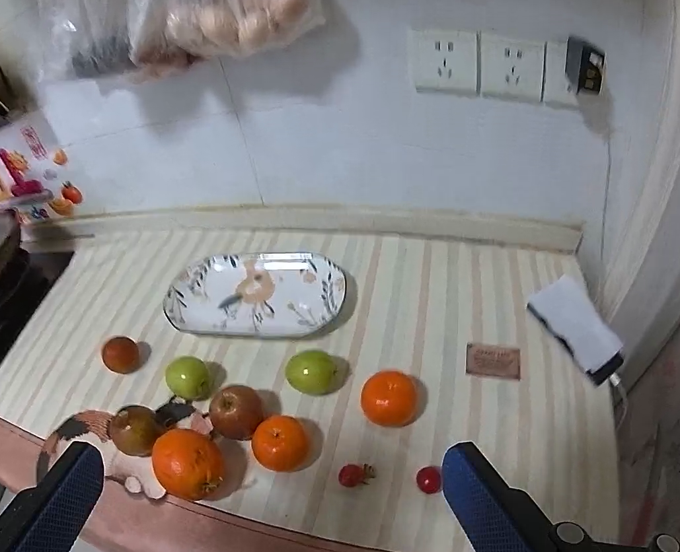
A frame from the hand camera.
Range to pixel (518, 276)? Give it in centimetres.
It's roughly 59.0 centimeters from the lens.
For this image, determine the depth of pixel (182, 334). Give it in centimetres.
Roughly 56.6 centimeters.
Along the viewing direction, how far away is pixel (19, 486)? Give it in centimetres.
Close to 38.4 centimeters.
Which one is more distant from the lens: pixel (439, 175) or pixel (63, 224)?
Farther: pixel (63, 224)
